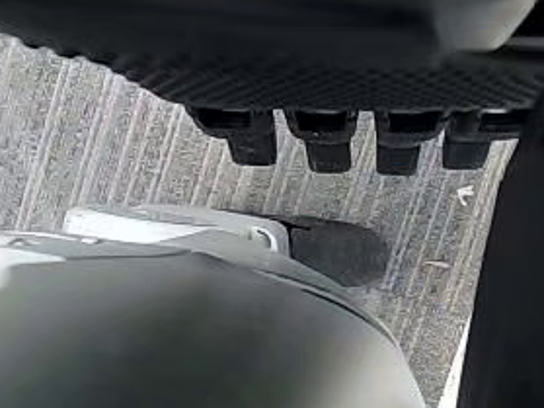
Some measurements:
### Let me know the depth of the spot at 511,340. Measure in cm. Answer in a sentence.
The depth is 6.1 centimetres.

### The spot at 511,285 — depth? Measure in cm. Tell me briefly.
Around 6.3 centimetres.

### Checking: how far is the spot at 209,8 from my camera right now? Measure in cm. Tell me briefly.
Somewhere near 6.5 centimetres.

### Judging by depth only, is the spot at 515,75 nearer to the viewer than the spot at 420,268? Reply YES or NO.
YES

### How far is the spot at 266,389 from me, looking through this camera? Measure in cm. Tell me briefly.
Roughly 7.8 centimetres from the viewpoint.

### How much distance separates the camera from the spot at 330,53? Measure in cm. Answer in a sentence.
The camera is 7.3 centimetres from the spot at 330,53.

